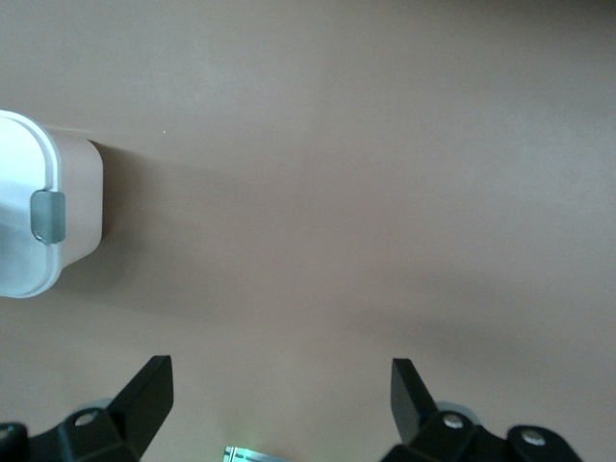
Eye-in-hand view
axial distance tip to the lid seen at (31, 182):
29 cm
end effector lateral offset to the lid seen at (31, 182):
32 cm to the left
